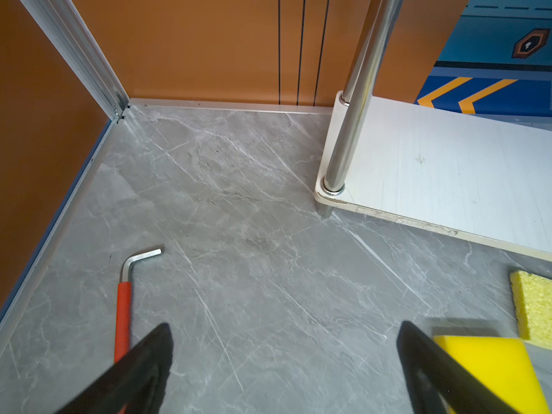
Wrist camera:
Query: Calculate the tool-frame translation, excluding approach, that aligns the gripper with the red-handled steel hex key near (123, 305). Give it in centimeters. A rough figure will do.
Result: The gripper should go 19 centimeters to the left and 13 centimeters down.
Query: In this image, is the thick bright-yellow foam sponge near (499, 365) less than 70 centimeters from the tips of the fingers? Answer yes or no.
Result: Yes
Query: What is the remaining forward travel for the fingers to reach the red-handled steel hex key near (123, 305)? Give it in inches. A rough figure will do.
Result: About 5 inches, forward only.
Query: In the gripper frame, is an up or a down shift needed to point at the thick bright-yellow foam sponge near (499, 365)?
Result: Go down.
